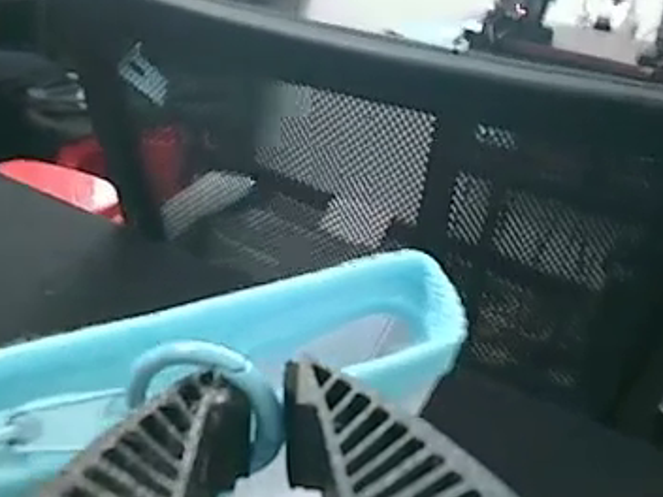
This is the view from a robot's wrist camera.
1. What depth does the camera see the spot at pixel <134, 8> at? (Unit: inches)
Close to 21.0 inches.
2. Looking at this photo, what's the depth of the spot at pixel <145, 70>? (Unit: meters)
Depth: 0.559 meters.
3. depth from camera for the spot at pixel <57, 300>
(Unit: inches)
It's roughly 21.6 inches from the lens.
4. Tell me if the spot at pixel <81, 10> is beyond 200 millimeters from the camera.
yes
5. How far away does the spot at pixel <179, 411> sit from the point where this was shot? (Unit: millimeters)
Close to 115 millimeters.
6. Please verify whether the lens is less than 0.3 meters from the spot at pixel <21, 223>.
no
